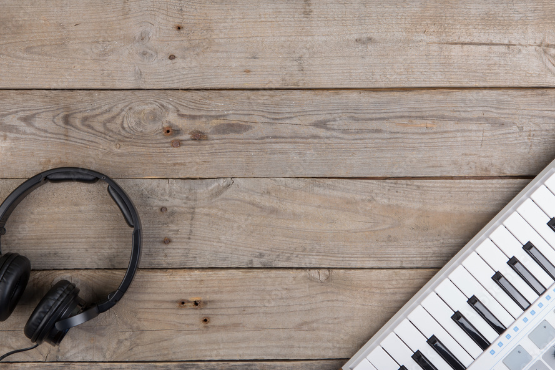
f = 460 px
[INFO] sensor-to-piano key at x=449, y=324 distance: 496 millimeters.
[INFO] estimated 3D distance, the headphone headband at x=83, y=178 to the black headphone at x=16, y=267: 107 millimeters.
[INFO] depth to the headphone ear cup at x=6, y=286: 444 millimeters.
